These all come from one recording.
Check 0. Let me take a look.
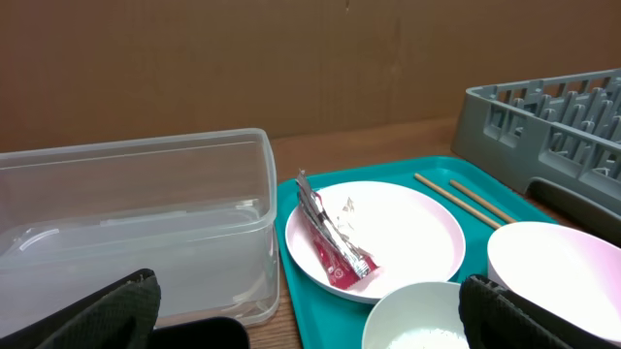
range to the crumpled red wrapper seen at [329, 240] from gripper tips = 21.1 cm
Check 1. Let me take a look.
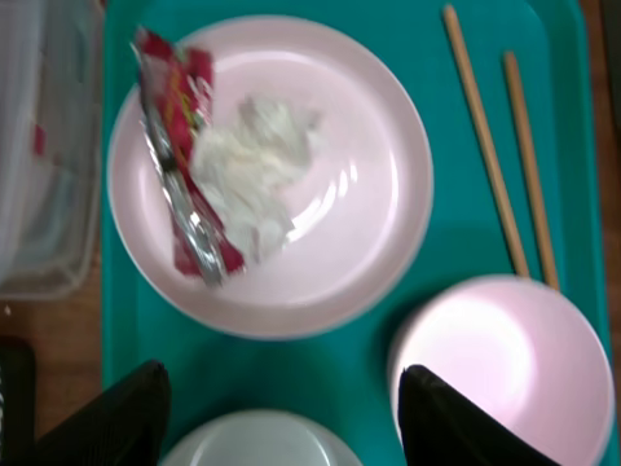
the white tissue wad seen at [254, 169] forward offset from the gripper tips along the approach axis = 17.6 cm
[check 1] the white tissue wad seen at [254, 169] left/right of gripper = left
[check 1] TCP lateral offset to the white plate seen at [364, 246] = right by 4.7 cm
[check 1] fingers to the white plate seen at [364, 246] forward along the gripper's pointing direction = 15.7 cm
